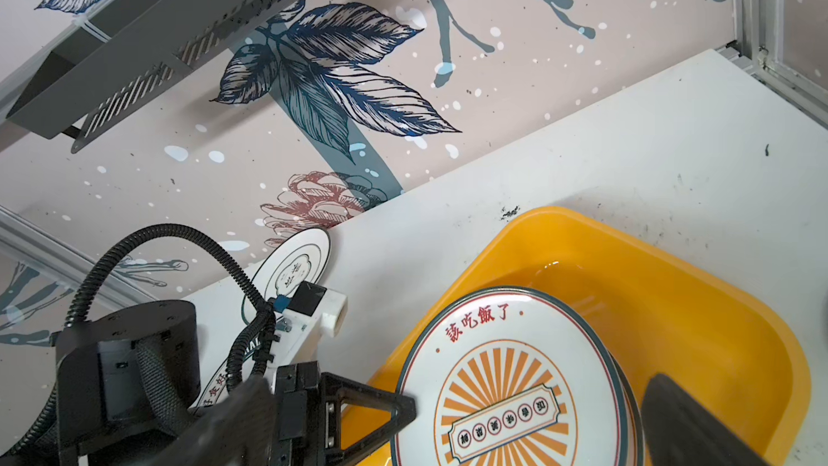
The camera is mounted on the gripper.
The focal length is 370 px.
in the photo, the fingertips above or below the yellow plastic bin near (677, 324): below
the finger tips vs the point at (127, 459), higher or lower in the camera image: higher
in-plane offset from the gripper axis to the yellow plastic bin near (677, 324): 7.2 in to the right, then 6.0 in down
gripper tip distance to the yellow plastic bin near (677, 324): 11.4 in
